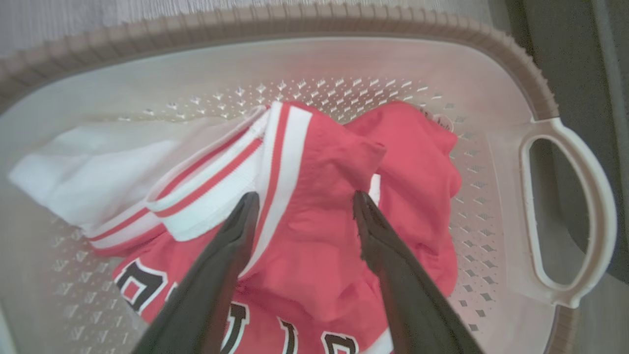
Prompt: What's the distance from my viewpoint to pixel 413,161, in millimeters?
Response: The depth is 153 mm.

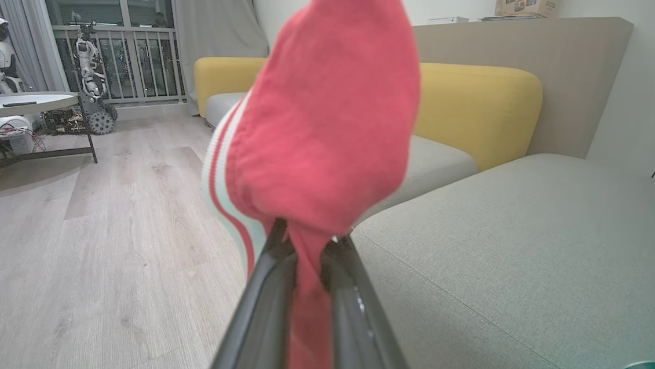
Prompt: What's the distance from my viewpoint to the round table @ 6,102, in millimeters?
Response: The depth is 1432 mm.

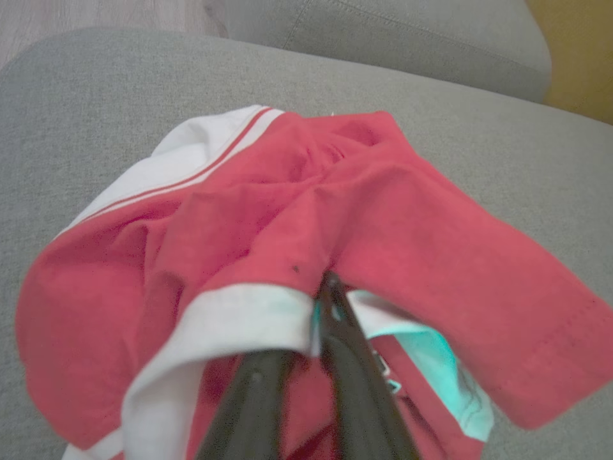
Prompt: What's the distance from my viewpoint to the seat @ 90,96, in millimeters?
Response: The depth is 244 mm.

